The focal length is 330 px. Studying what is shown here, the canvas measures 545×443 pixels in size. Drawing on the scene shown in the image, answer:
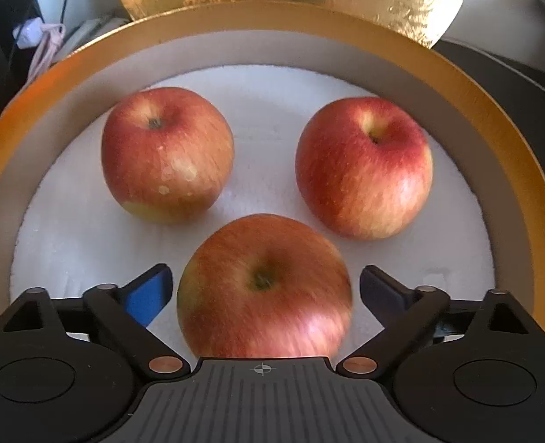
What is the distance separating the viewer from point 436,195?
22.1 cm

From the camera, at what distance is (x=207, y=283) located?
0.412 feet

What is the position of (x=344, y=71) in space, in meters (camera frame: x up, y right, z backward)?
(0.132, 0.065, -0.266)

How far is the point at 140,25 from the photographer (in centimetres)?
21.8

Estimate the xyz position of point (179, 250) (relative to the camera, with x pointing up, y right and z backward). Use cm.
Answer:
(-1.8, -5.7, -19.7)

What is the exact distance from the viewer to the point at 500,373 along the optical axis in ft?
0.17

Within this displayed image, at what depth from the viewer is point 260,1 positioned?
23.3 centimetres

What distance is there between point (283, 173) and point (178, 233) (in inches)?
3.25

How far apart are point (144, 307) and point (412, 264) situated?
162 millimetres

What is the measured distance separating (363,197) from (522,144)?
0.400 ft

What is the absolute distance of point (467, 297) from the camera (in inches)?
7.28

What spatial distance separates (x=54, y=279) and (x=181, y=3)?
0.26 m

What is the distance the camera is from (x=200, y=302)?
0.12 metres

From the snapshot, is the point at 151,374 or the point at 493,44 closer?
the point at 151,374

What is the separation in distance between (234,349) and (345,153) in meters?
0.10

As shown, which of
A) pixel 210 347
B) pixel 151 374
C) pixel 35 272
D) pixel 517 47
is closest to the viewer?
pixel 151 374

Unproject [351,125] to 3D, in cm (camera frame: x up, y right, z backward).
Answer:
(4.9, 4.1, -16.2)

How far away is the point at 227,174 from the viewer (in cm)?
18.9

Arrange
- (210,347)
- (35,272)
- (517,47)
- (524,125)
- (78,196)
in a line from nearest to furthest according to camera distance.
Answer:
(210,347) < (35,272) < (78,196) < (524,125) < (517,47)

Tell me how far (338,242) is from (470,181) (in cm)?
12.2

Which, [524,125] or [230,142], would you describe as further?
[524,125]

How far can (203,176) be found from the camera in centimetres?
16.8

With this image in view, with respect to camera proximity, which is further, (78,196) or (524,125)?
(524,125)
